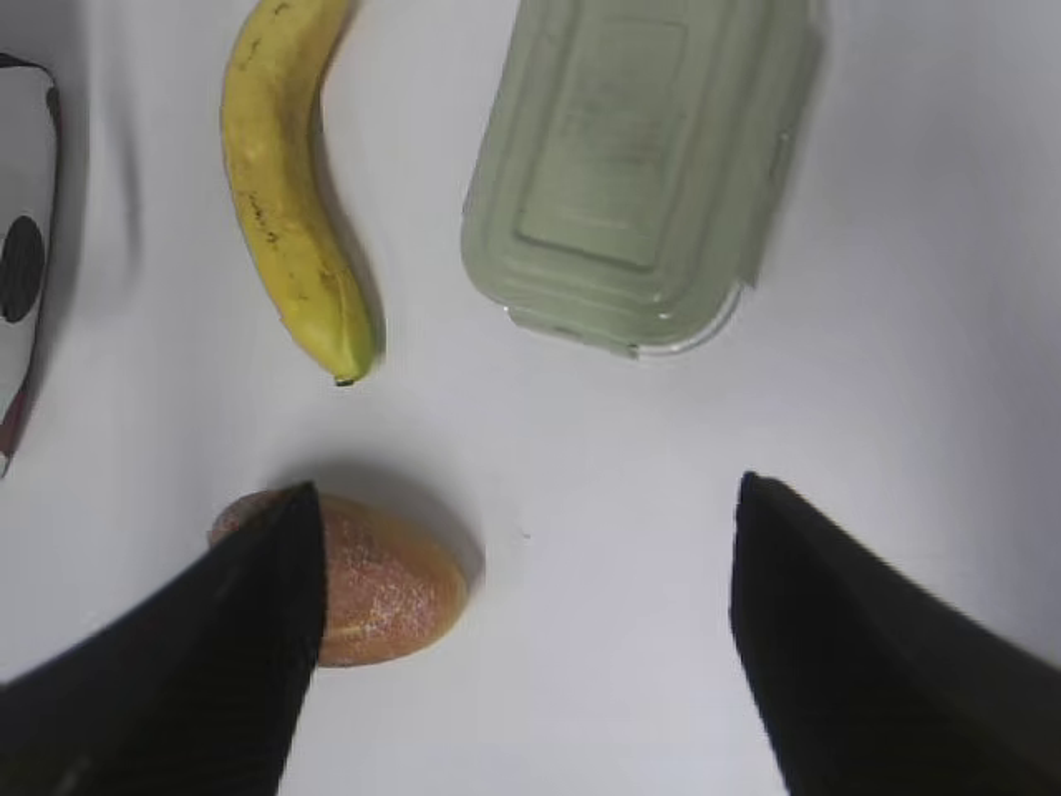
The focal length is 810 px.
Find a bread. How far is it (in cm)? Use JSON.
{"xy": [390, 587], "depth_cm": 30.4}
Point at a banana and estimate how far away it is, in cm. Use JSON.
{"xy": [290, 199], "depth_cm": 35.6}
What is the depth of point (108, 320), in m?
0.431
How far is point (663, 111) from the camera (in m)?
0.286
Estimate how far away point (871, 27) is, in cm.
31.7
